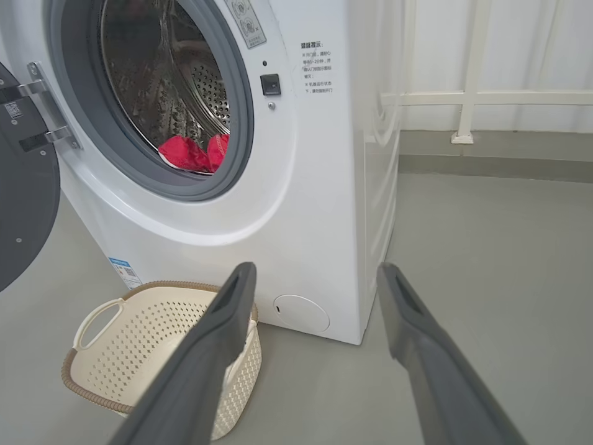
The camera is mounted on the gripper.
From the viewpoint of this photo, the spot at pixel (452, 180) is 0.954 m away.
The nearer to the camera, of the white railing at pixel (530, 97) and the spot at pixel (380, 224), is the spot at pixel (380, 224).
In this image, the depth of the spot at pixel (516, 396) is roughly 0.436 m.
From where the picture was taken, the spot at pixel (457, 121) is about 0.994 m away.
